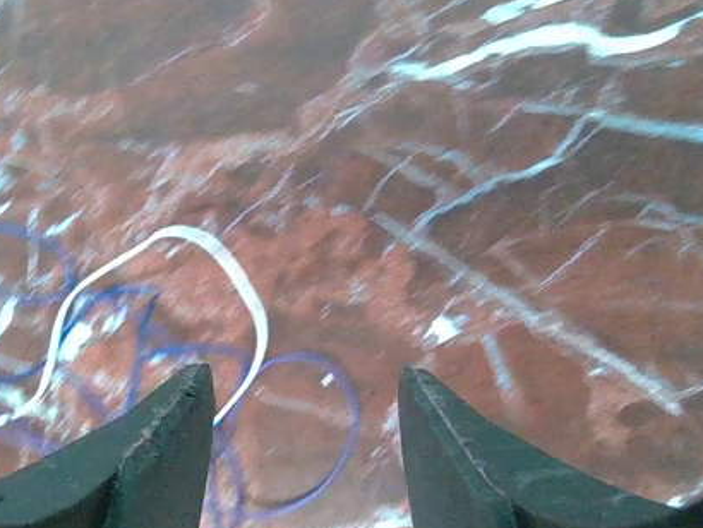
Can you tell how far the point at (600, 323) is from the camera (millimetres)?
Close to 262 millimetres.
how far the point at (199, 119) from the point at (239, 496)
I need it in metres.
It's about 0.170 metres.
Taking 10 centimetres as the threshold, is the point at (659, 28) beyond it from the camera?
Yes
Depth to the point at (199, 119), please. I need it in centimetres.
31.0 centimetres.
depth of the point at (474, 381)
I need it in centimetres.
Approximately 26.7 centimetres.
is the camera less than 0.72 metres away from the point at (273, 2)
Yes
